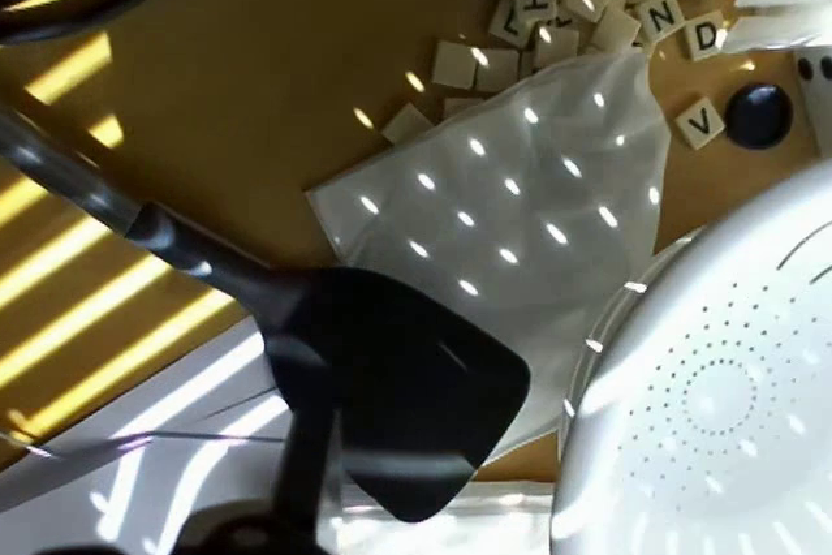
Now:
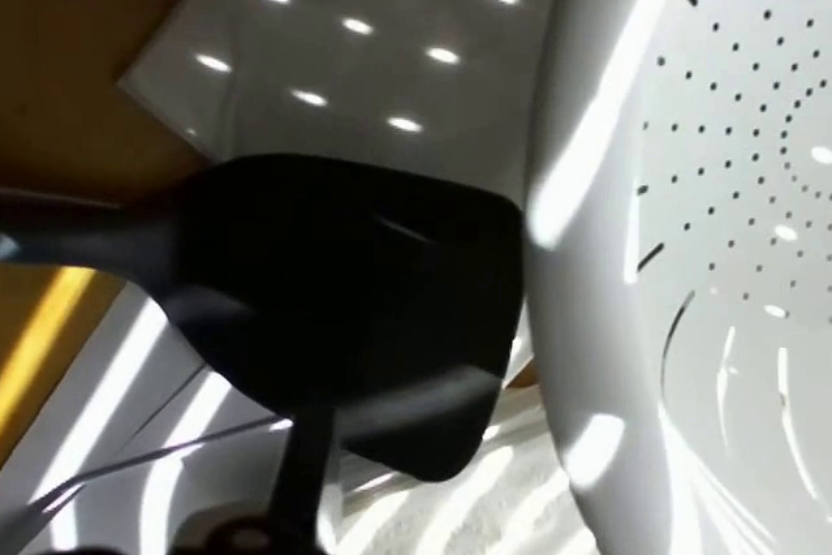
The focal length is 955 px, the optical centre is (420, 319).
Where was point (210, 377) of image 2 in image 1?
[274, 397]
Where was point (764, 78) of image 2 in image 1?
[689, 345]
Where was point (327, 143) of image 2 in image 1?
[417, 281]
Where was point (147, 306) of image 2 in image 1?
[254, 336]
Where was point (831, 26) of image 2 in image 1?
[737, 329]
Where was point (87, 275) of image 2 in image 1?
[226, 301]
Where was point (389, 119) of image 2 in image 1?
[460, 281]
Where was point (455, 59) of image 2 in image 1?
[514, 261]
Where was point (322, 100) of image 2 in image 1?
[425, 254]
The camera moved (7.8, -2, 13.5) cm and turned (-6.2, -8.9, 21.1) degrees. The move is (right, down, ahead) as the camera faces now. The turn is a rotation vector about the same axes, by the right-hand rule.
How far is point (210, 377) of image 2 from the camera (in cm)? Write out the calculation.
Match in image 1: (274, 397)
Lens distortion: small
Corrected for the turn = (274, 397) rotated by (6.2, 8.9, -21.1) degrees = (439, 315)
Shift in x = 439 - 210 = 229 px
Pixels from centre = 439 - 420 = 19 px
Depth = (focal length × move right - pixels from centre × move ahead) / shift = (955 × 7.8 - 19 × 13.5) / 229 = (7449 - 256.5) / 229 = 7192.5 / 229 = 31.4 cm
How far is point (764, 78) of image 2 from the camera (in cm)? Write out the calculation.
Match in image 1: (689, 345)
Lens distortion: small
Corrected for the turn = (689, 345) rotated by (6.2, 8.9, -21.1) degrees = (829, 108)
Shift in x = 829 - 764 = 65 px
Pixels from centre = 829 - 420 = 409 px
Depth = (focal length × move right - pixels from centre × move ahead) / shift = (955 × 7.8 - 409 × 13.5) / 65 = (7449 - 5521.5) / 65 = 1927.5 / 65 = 29.7 cm
